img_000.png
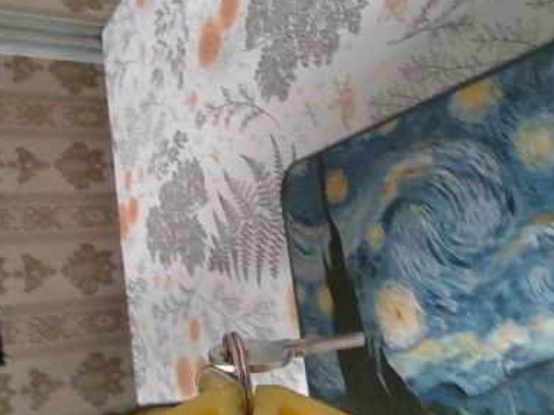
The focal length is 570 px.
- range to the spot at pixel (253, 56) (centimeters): 41.3
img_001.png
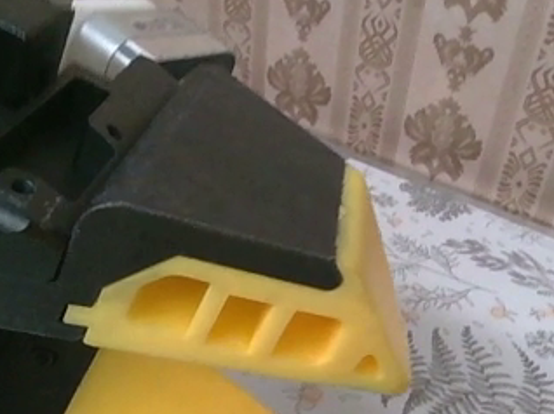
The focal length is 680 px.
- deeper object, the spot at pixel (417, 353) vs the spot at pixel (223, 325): spot at pixel (417, 353)
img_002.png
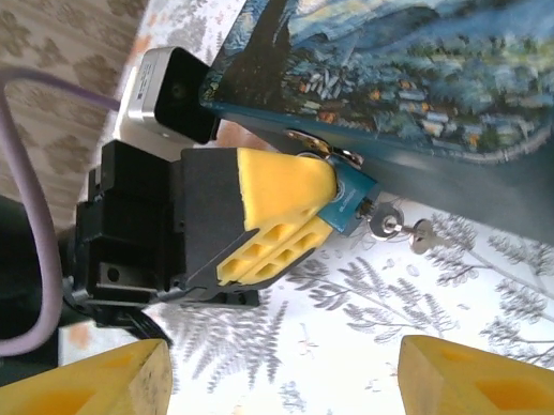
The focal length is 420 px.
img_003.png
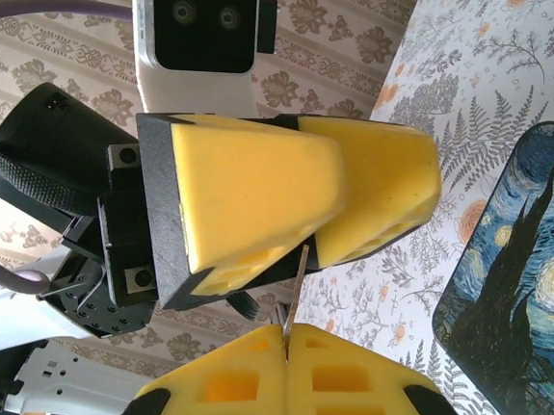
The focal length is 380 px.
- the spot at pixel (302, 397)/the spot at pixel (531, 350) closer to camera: spot at pixel (302, 397)
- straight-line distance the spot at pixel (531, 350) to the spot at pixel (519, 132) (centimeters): 21.0
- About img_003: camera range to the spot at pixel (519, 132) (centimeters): 29.9
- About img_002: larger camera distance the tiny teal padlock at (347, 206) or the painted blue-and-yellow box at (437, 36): tiny teal padlock
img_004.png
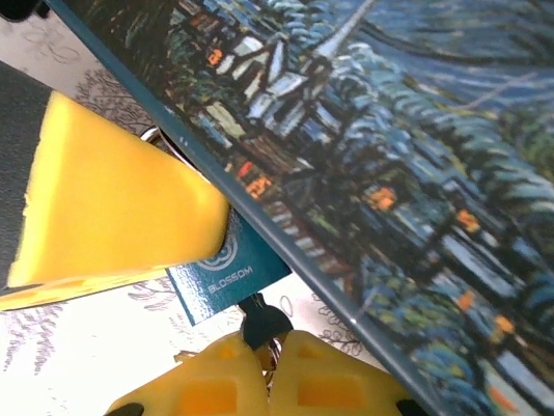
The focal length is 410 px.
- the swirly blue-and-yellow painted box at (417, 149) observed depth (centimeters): 5.2
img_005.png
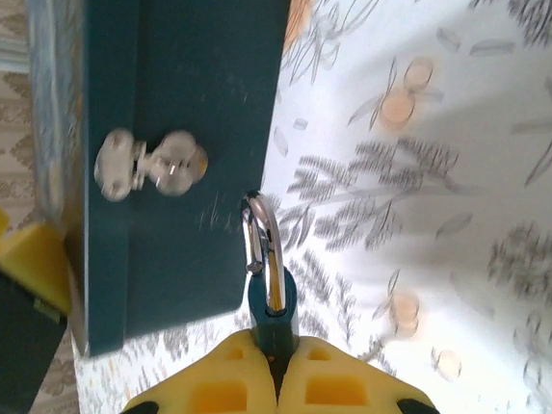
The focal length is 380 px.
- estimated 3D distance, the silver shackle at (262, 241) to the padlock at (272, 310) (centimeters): 1.5
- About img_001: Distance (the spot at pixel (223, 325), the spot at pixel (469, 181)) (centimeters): 49.3
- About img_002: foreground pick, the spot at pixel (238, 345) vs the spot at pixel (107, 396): spot at pixel (107, 396)
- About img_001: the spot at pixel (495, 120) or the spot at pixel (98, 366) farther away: spot at pixel (495, 120)
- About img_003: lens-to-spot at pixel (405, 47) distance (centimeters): 58.8
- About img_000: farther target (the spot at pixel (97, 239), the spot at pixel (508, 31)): spot at pixel (97, 239)
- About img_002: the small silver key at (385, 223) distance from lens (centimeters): 15.9
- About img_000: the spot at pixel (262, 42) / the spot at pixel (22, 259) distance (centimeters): 46.4
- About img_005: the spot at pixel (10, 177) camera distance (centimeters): 68.3
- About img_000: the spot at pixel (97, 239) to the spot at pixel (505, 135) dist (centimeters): 66.6
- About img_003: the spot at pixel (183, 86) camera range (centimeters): 14.5
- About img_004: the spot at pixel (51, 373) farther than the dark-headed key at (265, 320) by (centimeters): 6.7
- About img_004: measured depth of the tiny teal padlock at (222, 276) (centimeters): 8.7
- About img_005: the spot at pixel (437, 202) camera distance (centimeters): 10.6
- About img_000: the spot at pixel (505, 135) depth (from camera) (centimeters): 16.2
